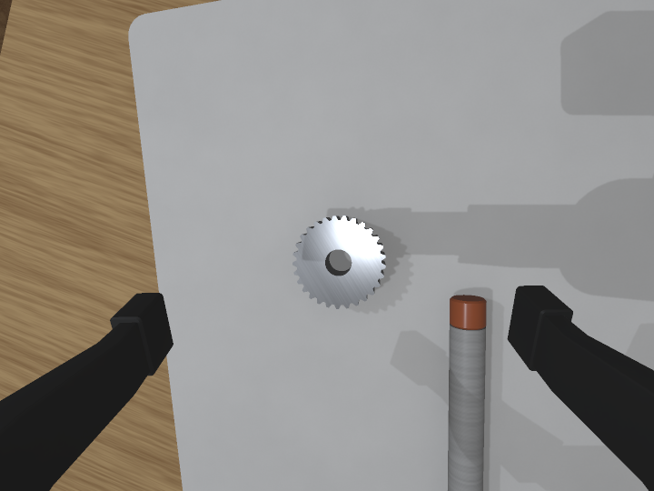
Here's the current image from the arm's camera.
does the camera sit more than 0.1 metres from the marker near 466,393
Yep
